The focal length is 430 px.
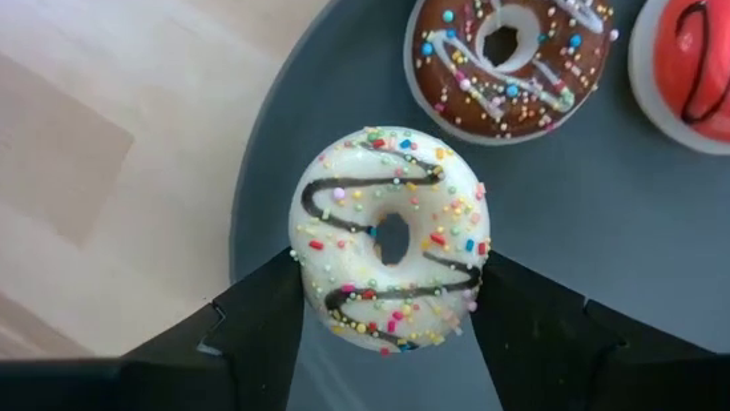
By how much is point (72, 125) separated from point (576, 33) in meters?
0.145

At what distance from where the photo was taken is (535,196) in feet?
0.396

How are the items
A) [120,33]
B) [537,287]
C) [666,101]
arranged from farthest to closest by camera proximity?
1. [120,33]
2. [666,101]
3. [537,287]

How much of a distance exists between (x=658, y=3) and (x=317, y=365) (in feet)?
0.429

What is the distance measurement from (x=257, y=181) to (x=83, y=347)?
94 mm

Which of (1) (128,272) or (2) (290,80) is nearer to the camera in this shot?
(2) (290,80)

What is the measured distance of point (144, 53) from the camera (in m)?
0.126

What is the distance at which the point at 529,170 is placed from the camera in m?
0.119

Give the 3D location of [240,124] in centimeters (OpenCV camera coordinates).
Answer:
(-3.8, -2.4, 12.8)

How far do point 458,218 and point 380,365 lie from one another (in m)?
0.063

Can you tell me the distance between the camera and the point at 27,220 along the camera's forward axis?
139 mm

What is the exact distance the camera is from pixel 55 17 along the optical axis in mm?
126

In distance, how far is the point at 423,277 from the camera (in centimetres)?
9.5

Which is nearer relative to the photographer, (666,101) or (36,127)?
(666,101)

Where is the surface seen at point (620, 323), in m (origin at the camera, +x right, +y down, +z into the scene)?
(0.040, 0.018, 0.068)

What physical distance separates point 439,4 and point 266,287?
0.075m

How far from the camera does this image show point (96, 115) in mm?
130

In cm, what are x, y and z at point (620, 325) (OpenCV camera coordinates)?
(3.9, 1.8, 6.8)

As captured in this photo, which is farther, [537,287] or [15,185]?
[15,185]

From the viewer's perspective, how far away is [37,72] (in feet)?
0.424

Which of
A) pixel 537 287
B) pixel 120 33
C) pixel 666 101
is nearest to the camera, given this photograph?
pixel 537 287

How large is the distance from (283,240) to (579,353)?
0.080 meters

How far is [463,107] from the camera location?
0.104m
